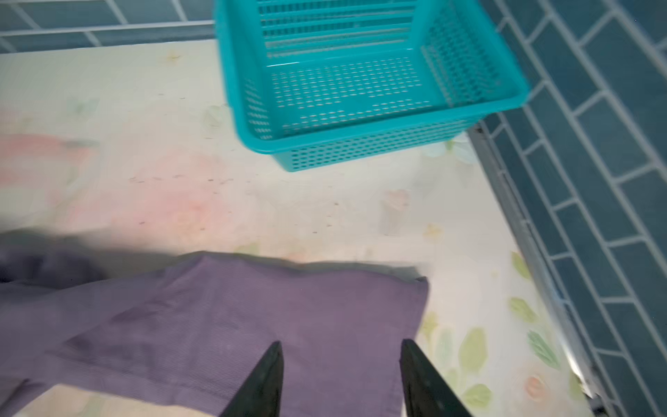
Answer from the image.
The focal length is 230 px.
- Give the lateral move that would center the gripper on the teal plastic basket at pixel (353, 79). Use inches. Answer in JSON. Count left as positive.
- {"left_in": -1.2}
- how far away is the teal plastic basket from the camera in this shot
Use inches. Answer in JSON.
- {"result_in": 16.1}
